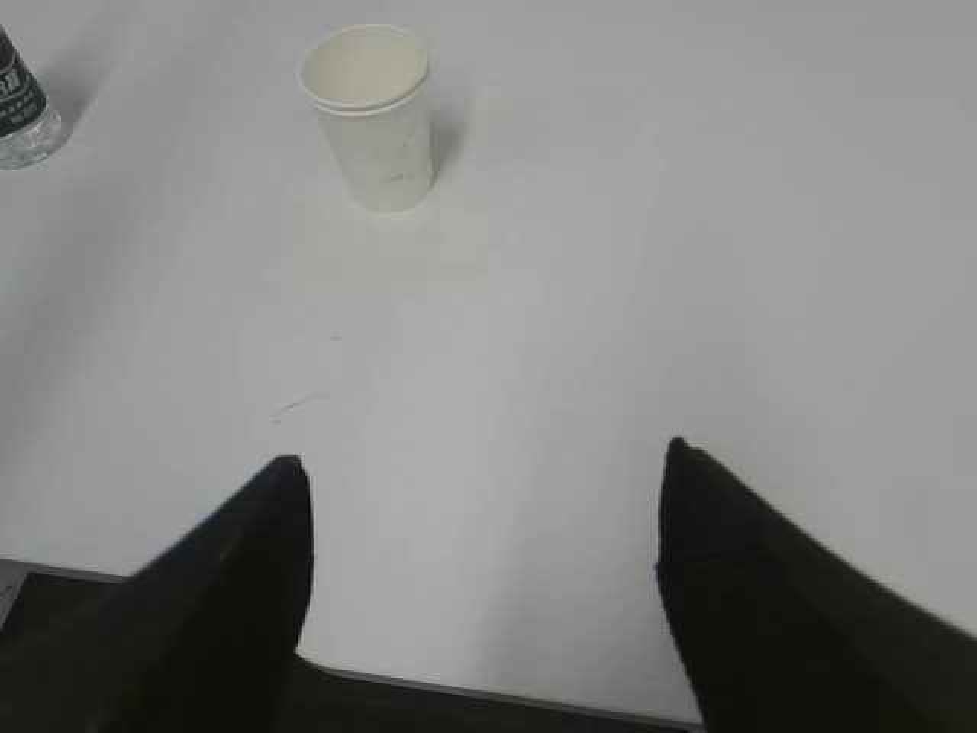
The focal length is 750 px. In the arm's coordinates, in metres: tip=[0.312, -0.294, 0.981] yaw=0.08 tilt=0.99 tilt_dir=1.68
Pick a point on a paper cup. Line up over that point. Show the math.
Paper cup: at (364, 75)
Going straight down, the gripper lands at: (503, 686)
Error right in the picture ≈ -0.072 m
Error up in the picture ≈ 0.322 m
Picture right, in the arm's axes = (cos(yaw), sin(yaw)) = (cos(0.08), sin(0.08)) = (0.997, 0.080)
Picture up, in the arm's axes = (-sin(yaw), cos(yaw)) = (-0.080, 0.997)
Move = error right × picture right + error up × picture up = -0.072 × (0.997, 0.080) + 0.322 × (-0.080, 0.997) = (-0.098, 0.315) m
New position = tip + move = (0.312, -0.294) + (-0.098, 0.315) = (0.214, 0.021) m
Length of the move = √((-0.098)² + 0.315²) = 0.330 m
Lined up already (within 0.02 m)? 0.330 ≥ 0.02, so no
